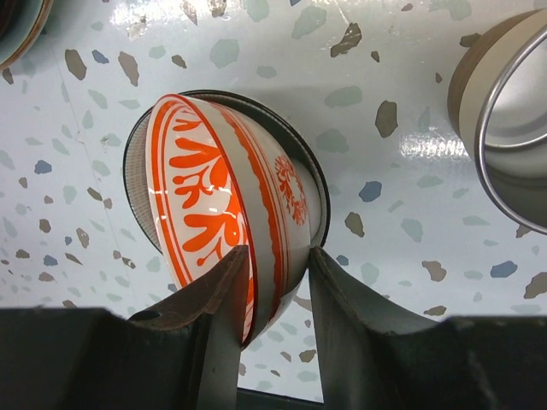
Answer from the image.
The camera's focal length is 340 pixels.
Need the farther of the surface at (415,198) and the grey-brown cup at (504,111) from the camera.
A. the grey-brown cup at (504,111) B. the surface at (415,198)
B.
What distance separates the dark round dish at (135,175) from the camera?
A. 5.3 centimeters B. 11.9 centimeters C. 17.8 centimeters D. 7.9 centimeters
C.
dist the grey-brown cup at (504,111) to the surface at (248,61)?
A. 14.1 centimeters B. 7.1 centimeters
A.
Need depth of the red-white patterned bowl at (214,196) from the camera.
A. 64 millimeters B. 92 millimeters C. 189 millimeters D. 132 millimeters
C.
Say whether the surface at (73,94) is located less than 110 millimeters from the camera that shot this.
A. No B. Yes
A.
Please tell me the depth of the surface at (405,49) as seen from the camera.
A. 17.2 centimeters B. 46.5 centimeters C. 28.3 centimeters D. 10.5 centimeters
A.
